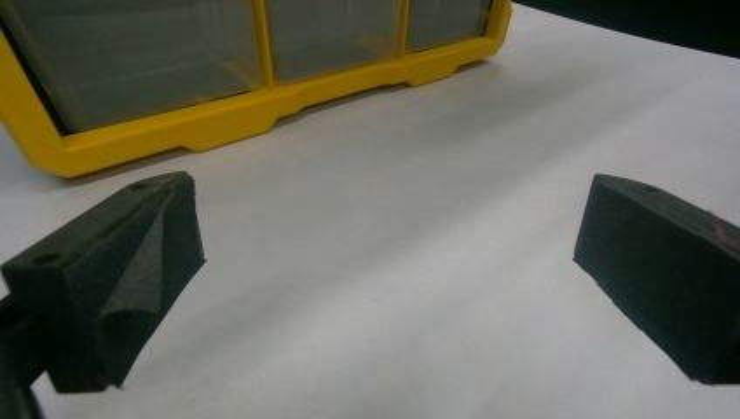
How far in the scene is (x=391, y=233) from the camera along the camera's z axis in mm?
198

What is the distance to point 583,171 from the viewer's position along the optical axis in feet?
0.825

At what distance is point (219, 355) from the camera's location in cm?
14.2

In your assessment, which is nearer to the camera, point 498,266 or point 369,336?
point 369,336

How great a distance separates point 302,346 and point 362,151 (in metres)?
0.146

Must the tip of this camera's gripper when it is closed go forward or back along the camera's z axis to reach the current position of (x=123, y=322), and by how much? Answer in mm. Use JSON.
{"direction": "back", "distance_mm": 43}

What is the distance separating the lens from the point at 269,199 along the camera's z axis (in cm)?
21.3

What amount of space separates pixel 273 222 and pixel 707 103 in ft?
1.366

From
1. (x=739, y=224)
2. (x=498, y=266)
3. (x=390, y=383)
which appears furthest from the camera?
(x=739, y=224)

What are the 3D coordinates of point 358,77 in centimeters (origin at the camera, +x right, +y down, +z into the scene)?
(-0.9, -10.5, 30.0)

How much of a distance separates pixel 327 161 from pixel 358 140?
0.113ft

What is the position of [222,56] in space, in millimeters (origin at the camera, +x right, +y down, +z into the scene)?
(-91, -94, 231)

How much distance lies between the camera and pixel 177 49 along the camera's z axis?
0.701 ft

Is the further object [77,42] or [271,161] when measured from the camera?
[271,161]

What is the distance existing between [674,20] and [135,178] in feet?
2.809

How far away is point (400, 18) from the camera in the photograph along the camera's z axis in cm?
30.3

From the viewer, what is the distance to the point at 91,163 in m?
0.207

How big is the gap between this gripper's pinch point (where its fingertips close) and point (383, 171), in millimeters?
134

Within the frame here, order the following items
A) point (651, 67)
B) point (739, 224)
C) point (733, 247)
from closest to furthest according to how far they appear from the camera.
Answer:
point (733, 247) < point (739, 224) < point (651, 67)

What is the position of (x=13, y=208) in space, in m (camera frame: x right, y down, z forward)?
(-0.184, -0.001, 0.194)

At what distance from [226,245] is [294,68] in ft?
0.470

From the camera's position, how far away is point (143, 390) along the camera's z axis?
13.0 cm

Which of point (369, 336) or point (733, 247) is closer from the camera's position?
point (733, 247)

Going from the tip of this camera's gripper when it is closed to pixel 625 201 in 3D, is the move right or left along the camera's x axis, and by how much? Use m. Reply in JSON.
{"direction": "right", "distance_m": 0.042}

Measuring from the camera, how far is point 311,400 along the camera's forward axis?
13.1 centimetres

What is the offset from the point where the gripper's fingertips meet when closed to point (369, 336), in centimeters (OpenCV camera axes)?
(-0.5, 5.5, 4.3)

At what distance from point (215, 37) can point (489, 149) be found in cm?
19.1
